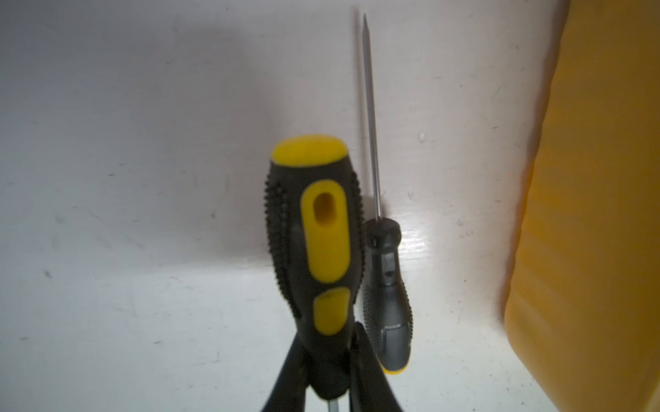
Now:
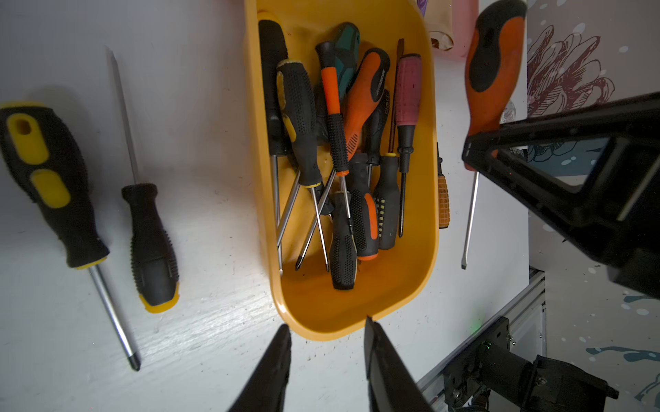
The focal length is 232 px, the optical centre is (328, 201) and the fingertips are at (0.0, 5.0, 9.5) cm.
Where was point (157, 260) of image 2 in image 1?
[398, 328]
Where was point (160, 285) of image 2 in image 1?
[399, 353]
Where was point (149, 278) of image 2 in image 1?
[388, 345]
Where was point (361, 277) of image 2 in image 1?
out of view
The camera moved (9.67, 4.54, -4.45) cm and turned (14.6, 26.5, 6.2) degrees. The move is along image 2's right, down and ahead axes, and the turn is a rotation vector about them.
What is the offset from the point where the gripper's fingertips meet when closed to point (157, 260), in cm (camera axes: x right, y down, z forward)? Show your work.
In image 1: (398, 328)
Lens distortion: small
With the camera's turn undone = (398, 328) rotated by (-14.6, -26.5, -6.2) degrees = (309, 406)
Parallax in x = 309 − 157 = 152 px
Pixels from centre = 309 − 328 = -19 px
Depth = (focal length × move right − pixels from centre × move ahead) / parallax = (232 × 9.67 − (-19) × (-4.45)) / 152 = (2243.44 − 84.55) / 152 = 2158.89 / 152 = 14.2 cm
Right of the camera ≈ -10.5 cm
Down from the camera ≈ 3.4 cm
From the fingertips = (right, down, depth) − fingertips = (-10.5, 3.4, 14.2) − (0.0, 5.0, 9.5) = (-10.5, -1.6, 4.7) cm
If I closed now, would that point be between the fingertips? no
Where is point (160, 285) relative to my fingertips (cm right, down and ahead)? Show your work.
In image 1: (399, 353)
Lens distortion: small
With the camera's turn undone = (399, 353) rotated by (-14.6, -26.5, -6.2) degrees = (315, 439)
Parallax in x = 315 − 160 = 155 px
Pixels from centre = 315 − 328 = -13 px
Depth = (focal length × move right − pixels from centre × move ahead) / parallax = (232 × 9.67 − (-13) × (-4.45)) / 155 = (2243.44 − 57.85) / 155 = 2185.59 / 155 = 14.1 cm
Right of the camera ≈ -10.2 cm
Down from the camera ≈ 4.8 cm
From the fingertips = (right, down, depth) − fingertips = (-10.2, 4.8, 14.1) − (0.0, 5.0, 9.5) = (-10.2, -0.2, 4.6) cm
If I closed now, would that point be between the fingertips? no
